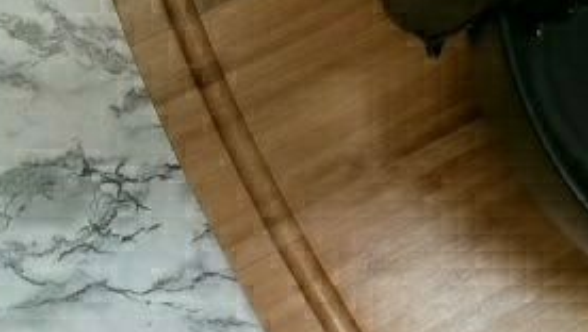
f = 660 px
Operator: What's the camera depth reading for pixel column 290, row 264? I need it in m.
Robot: 0.209
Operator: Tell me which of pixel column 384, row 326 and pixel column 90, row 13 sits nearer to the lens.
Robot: pixel column 384, row 326
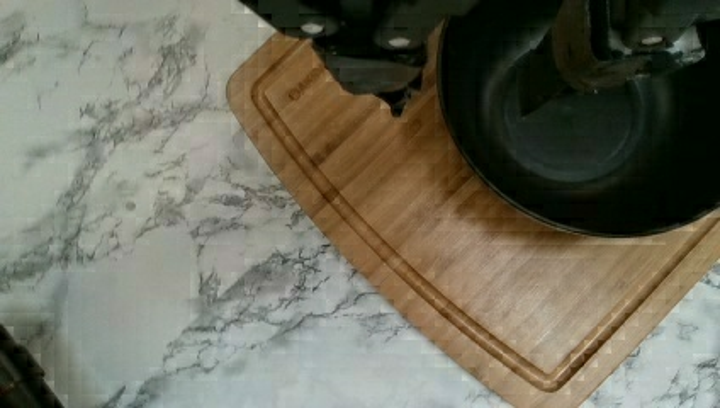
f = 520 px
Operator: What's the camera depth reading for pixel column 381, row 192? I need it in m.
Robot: 0.326
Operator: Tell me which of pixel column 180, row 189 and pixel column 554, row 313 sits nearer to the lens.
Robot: pixel column 554, row 313
